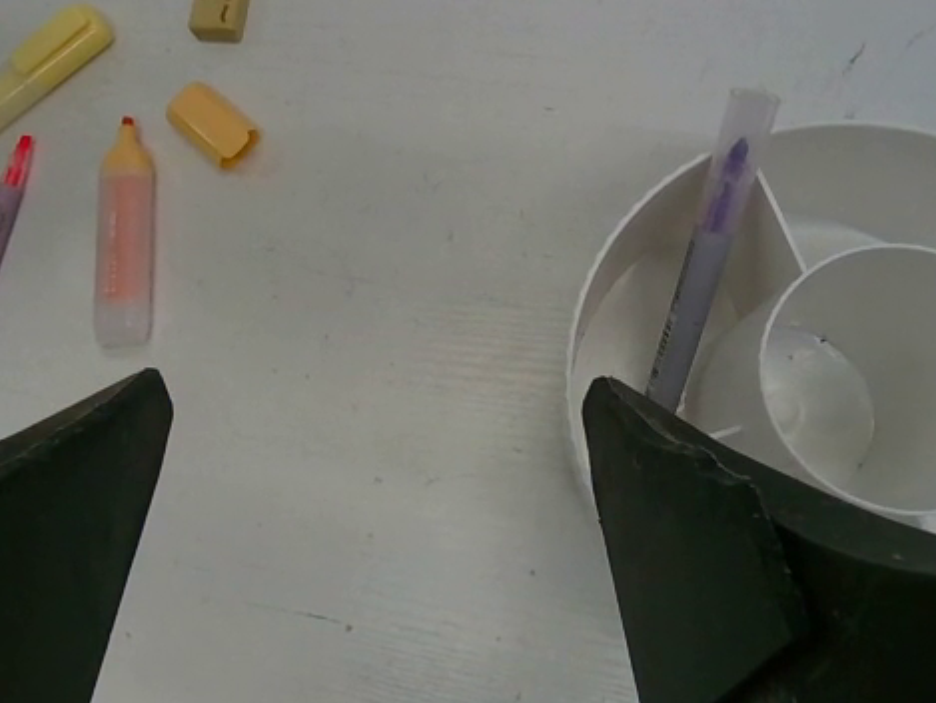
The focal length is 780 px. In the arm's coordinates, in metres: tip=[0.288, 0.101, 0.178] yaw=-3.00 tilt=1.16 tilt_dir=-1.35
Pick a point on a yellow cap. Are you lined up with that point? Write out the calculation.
Yellow cap: pixel (204, 116)
Spot straight below the gripper: (465, 457)
Offset right in the picture ≈ -0.109 m
Offset up in the picture ≈ 0.143 m
Picture right, in the arm's axes = (cos(yaw), sin(yaw)) = (cos(-3.00), sin(-3.00)) = (-0.990, -0.141)
Picture up, in the arm's axes = (-sin(yaw), cos(yaw)) = (0.141, -0.990)
Move = offset right · picture right + offset up · picture up = -0.109 · (-0.990, -0.141) + 0.143 · (0.141, -0.990) = (0.128, -0.126) m
Goal = tip + move = (0.288, 0.101) + (0.128, -0.126) = (0.416, -0.025) m
Distance to move = √(0.128² + (-0.126)²) = 0.180 m
Lined up (within 0.02 m)? 0.180 ≥ 0.02, so no
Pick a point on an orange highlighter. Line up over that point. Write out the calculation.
Orange highlighter: pixel (124, 216)
Spot straight below the gripper: (465, 457)
Offset right in the picture ≈ -0.144 m
Offset up in the picture ≈ 0.101 m
Picture right, in the arm's axes = (cos(yaw), sin(yaw)) = (cos(-3.00), sin(-3.00)) = (-0.990, -0.141)
Picture up, in the arm's axes = (-sin(yaw), cos(yaw)) = (0.141, -0.990)
Move = offset right · picture right + offset up · picture up = -0.144 · (-0.990, -0.141) + 0.101 · (0.141, -0.990) = (0.157, -0.080) m
Goal = tip + move = (0.288, 0.101) + (0.157, -0.080) = (0.445, 0.021) m
Distance to move = √(0.157² + (-0.080)²) = 0.176 m
Lined up before the move (within 0.02 m)? 0.176 ≥ 0.02, so no
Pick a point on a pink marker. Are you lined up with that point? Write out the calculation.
Pink marker: pixel (4, 200)
Spot straight below the gripper: (465, 457)
Offset right in the picture ≈ -0.208 m
Offset up in the picture ≈ 0.114 m
Picture right, in the arm's axes = (cos(yaw), sin(yaw)) = (cos(-3.00), sin(-3.00)) = (-0.990, -0.141)
Picture up, in the arm's axes = (-sin(yaw), cos(yaw)) = (0.141, -0.990)
Move = offset right · picture right + offset up · picture up = -0.208 · (-0.990, -0.141) + 0.114 · (0.141, -0.990) = (0.222, -0.084) m
Goal = tip + move = (0.288, 0.101) + (0.222, -0.084) = (0.510, 0.017) m
Distance to move = √(0.222² + (-0.084)²) = 0.237 m
Lined up (within 0.02 m)? 0.237 ≥ 0.02, so no
